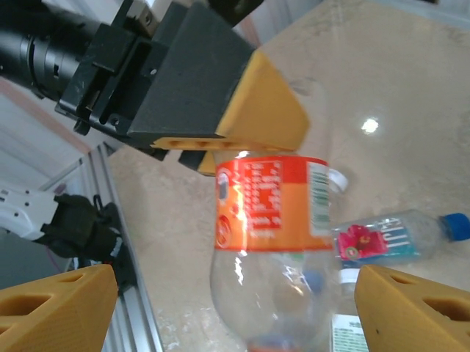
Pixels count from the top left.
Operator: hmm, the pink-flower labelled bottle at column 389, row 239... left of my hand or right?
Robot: Right
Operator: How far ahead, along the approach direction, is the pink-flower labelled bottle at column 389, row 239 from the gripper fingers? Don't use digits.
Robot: Seven inches
